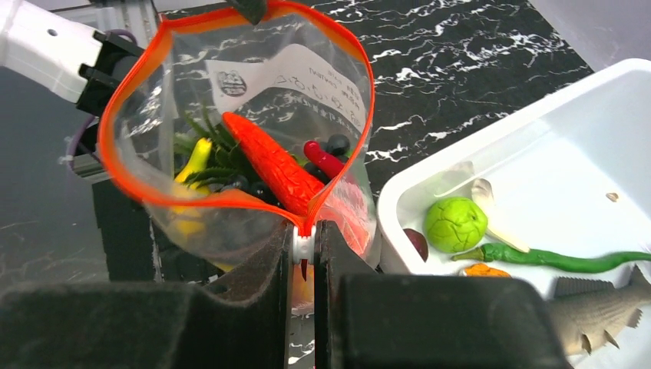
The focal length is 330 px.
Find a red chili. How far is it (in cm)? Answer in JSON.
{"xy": [295, 186], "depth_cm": 20.2}
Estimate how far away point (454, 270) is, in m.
0.410
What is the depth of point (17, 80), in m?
0.487
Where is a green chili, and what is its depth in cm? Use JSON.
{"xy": [496, 251], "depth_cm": 40.7}
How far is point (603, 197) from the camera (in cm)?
47.4
